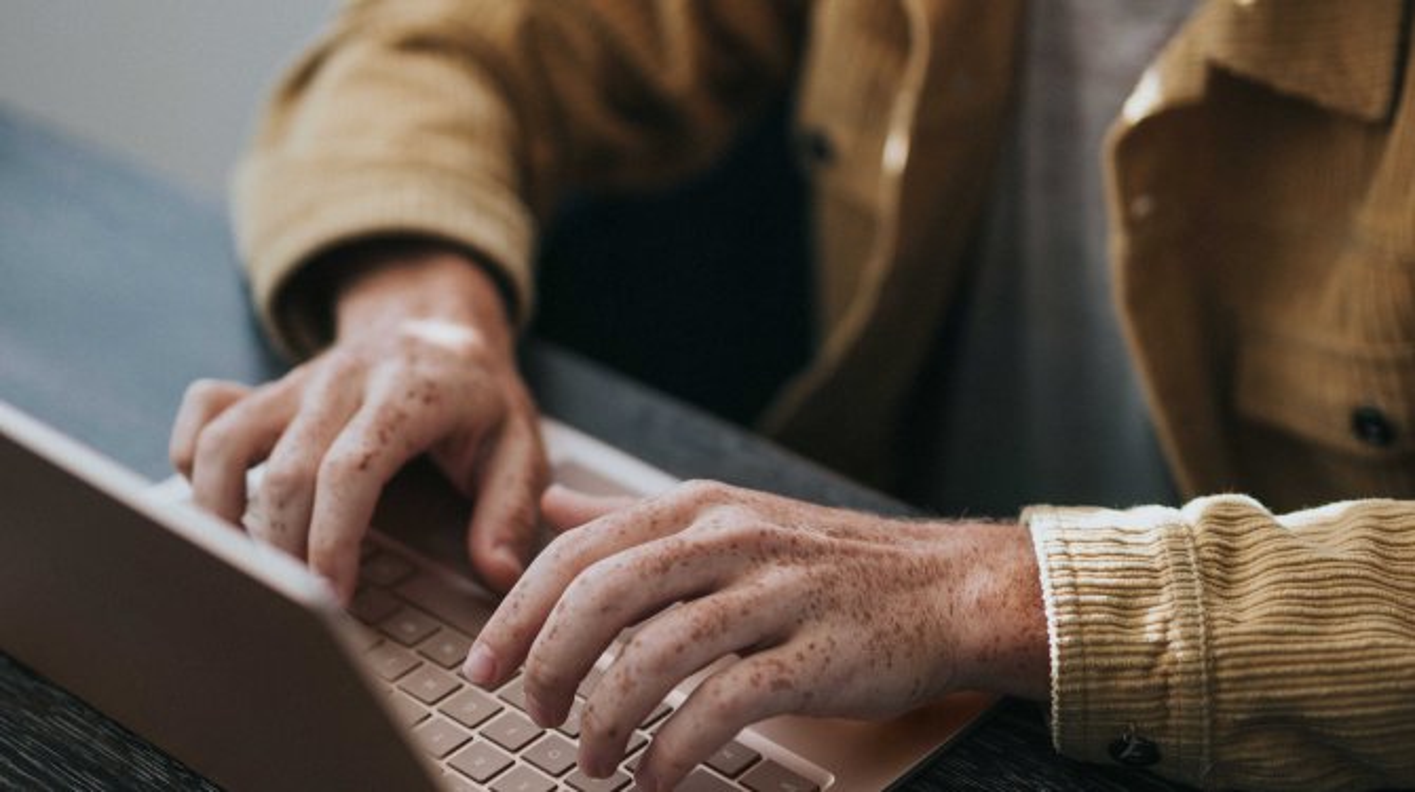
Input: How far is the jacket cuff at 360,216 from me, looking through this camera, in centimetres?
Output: I'd estimate 103.0 centimetres.
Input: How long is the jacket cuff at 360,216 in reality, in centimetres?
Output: Best guess, 12.5 centimetres.
